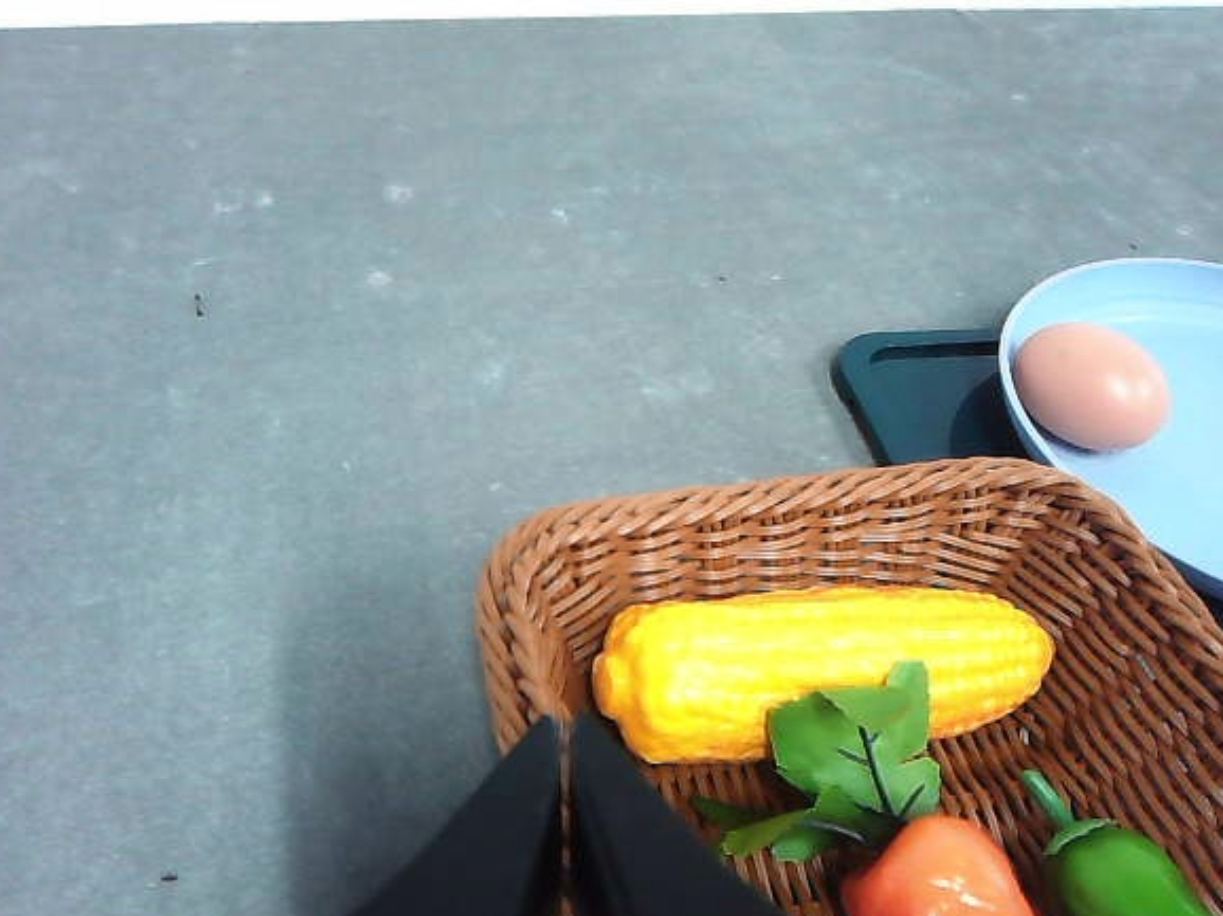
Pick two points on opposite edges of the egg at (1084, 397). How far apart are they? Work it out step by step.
True span ≈ 4.9 cm
Edge pixels: (1064, 439), (1118, 331)
Span in pixels = √((1118 - 1064)² + (439 - 331)²) = 121 px
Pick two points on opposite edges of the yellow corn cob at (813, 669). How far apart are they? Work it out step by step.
True span ≈ 13.5 cm
Edge pixels: (596, 691), (1053, 646)
Span in pixels = √((1053 - 596)² + (691 - 646)²) = 459 px
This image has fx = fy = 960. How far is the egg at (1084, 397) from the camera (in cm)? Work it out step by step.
Depth = focal length × true span / span in pixels = 960 × 4.9 / 121 = 38.9 cm
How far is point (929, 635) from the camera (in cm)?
26.4
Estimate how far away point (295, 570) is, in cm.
33.0
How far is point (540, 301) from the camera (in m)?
0.441
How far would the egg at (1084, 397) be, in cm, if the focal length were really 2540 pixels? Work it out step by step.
Depth = focal length × true span / span in pixels = 2540 × 4.9 / 121 = 102.9 cm
